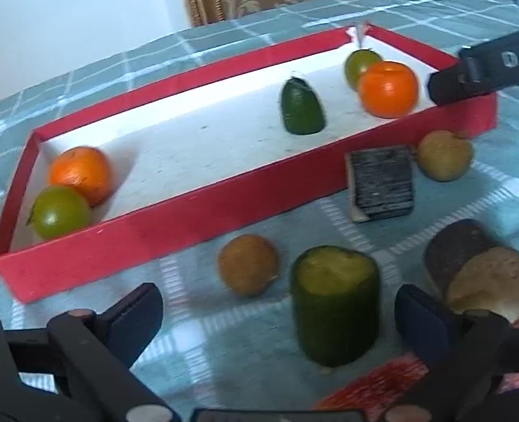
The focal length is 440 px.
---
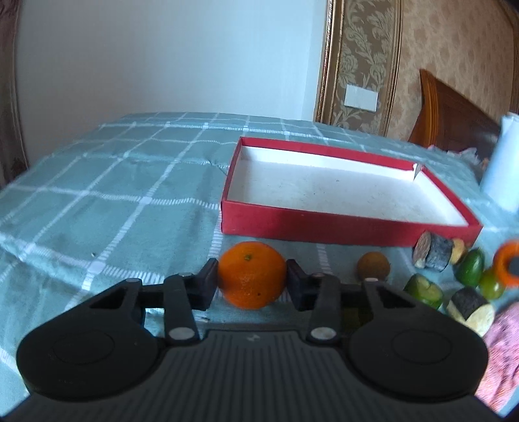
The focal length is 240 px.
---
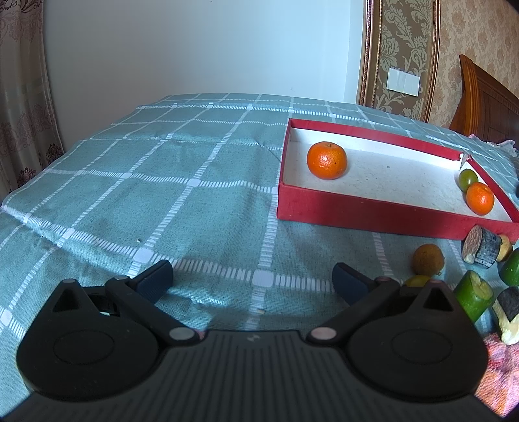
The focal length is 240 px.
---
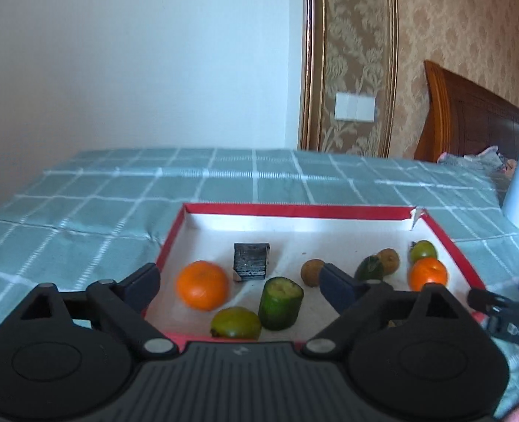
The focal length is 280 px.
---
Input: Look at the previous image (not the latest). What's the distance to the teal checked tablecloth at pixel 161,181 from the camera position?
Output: 25 centimetres.
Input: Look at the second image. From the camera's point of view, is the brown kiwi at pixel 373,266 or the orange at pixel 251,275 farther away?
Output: The brown kiwi.
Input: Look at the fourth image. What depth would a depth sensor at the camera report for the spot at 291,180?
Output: 49 centimetres.
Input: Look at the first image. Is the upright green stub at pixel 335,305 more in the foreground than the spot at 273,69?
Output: Yes.
